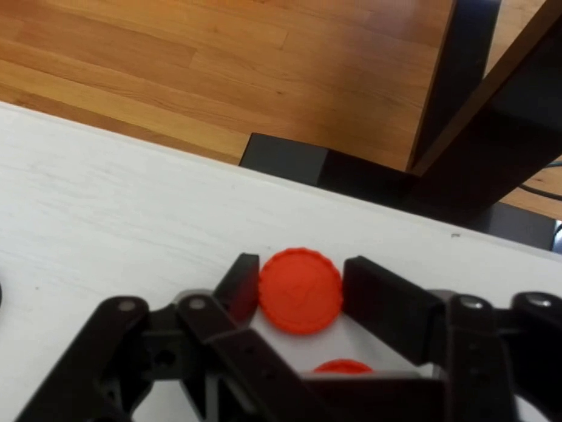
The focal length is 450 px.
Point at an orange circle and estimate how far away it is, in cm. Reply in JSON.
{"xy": [300, 291], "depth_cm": 16.2}
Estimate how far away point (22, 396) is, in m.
0.154
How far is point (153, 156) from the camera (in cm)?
18.8
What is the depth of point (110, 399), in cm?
9.2
